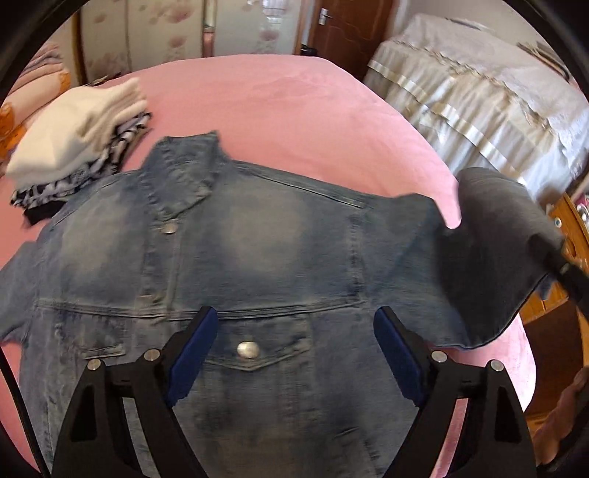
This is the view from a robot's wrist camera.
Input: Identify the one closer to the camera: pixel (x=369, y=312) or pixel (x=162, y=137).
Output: Pixel (x=369, y=312).
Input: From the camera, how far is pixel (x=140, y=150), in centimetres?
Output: 33.9 centimeters.
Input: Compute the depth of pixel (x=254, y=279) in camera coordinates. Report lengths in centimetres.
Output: 23.1 centimeters.
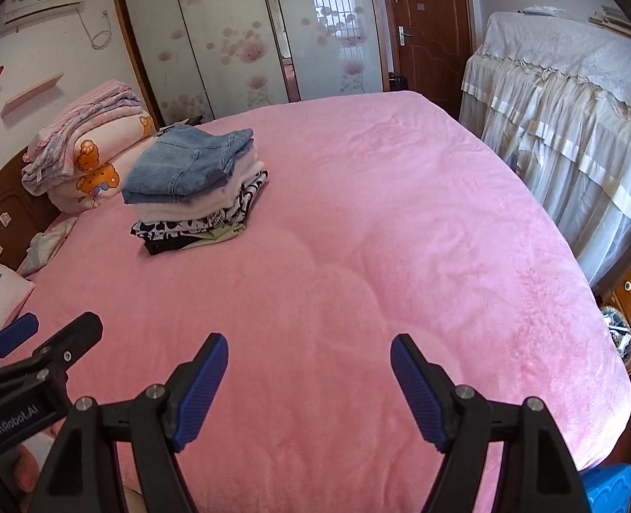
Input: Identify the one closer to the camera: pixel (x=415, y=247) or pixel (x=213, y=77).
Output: Pixel (x=415, y=247).
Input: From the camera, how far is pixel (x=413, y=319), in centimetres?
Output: 36.1 centimeters.
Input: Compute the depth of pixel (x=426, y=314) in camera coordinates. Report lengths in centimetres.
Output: 36.2 centimeters.
